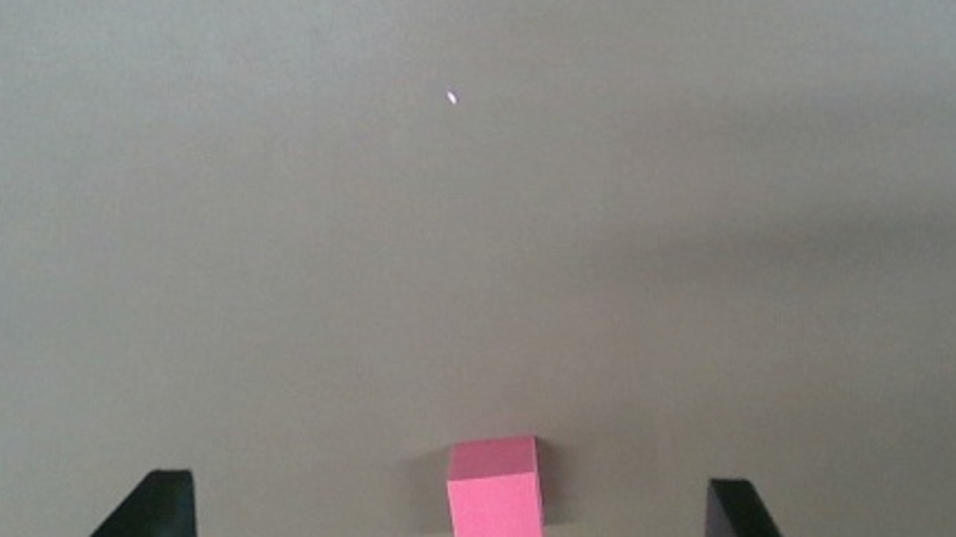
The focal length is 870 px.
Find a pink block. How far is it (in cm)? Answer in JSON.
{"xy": [495, 509], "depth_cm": 59.1}
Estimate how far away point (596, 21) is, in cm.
58.9
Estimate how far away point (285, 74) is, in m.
0.595
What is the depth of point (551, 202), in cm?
61.1
